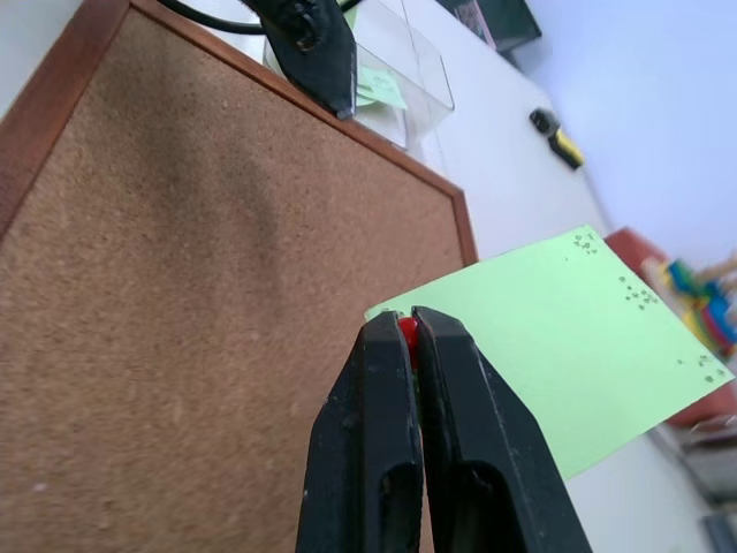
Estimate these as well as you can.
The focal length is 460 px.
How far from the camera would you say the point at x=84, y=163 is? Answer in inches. 7.2 in.
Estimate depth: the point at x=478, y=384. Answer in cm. 7.0 cm.
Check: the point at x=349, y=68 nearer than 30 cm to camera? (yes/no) Yes.
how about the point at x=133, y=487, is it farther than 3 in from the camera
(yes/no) Yes.
